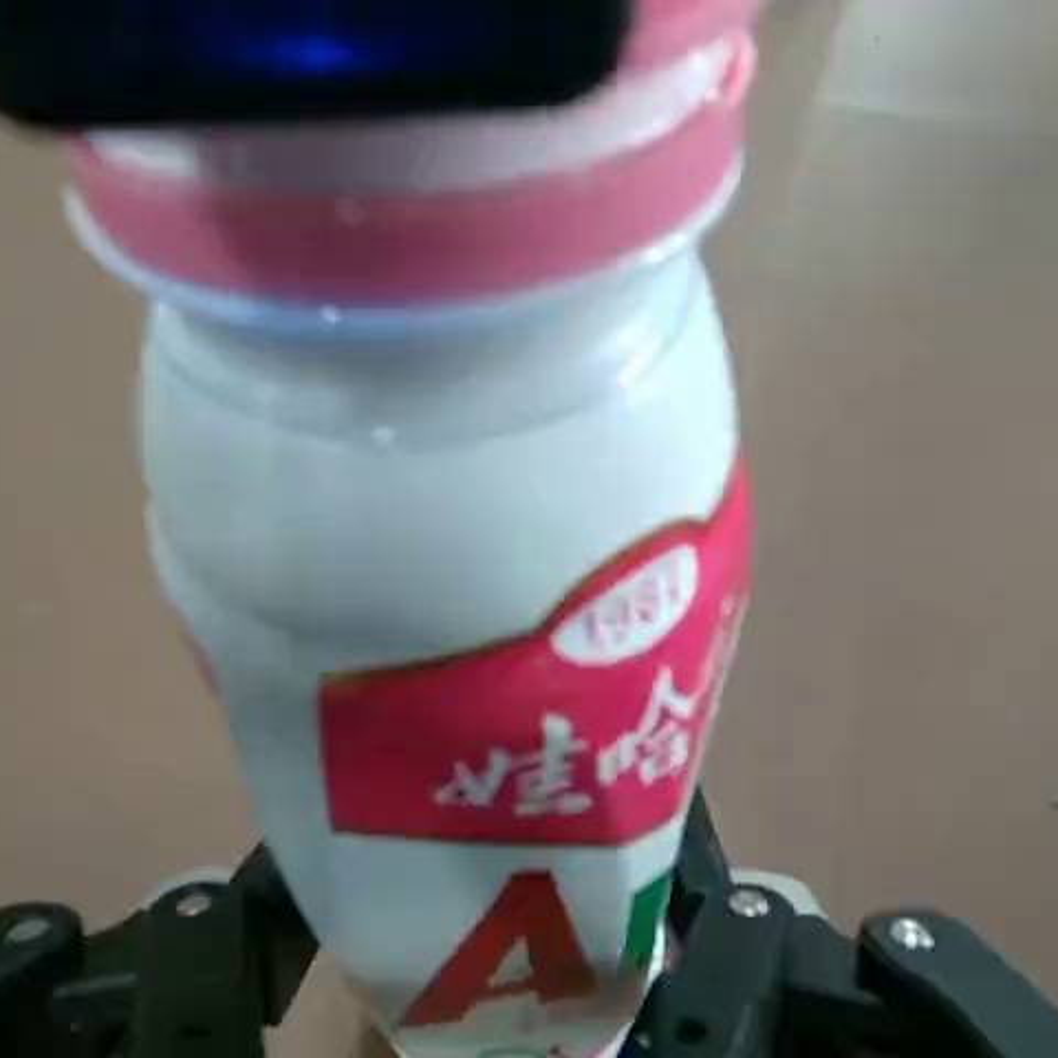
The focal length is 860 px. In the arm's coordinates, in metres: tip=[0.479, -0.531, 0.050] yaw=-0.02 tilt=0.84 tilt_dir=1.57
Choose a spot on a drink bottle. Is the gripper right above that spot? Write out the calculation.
Drink bottle: pixel (437, 508)
Spot straight below the gripper: (522, 909)
Offset right in the picture ≈ 0.005 m, ignoring height (the point only appears left of the landing spot because of the viewpoint)
Offset up in the picture ≈ -0.027 m, ignoring height (the point only appears above the landing spot because of the viewpoint)
Picture right, in the arm's axes = (cos(yaw), sin(yaw)) = (cos(-0.02), sin(-0.02)) = (1.000, -0.020)
Picture up, in the arm's axes = (-sin(yaw), cos(yaw)) = (0.020, 1.000)
Move = offset right * picture right + offset up * picture up = 0.005 * (1.000, -0.020) + (-0.027) * (0.020, 1.000) = (0.004, -0.027) m
New position = tip + move = (0.479, -0.531) + (0.004, -0.027) = (0.483, -0.558) m
Length of the move = sqrt(0.004^2 + (-0.027)^2) = 0.027 m
Lined up (within 0.02 m)? 0.027 >= 0.02, so no
